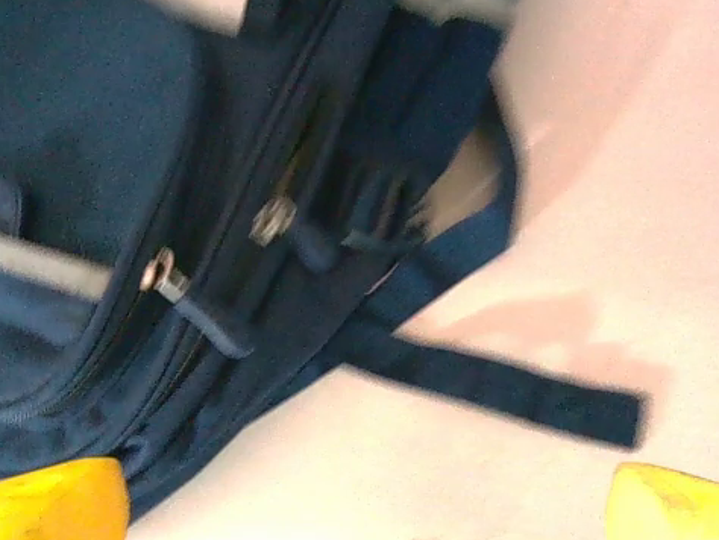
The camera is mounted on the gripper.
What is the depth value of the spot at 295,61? 21.0 cm
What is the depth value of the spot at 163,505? 26.9 cm
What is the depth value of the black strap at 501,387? 25.9 cm
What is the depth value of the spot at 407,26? 24.1 cm
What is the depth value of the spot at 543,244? 27.5 cm
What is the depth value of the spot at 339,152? 22.8 cm
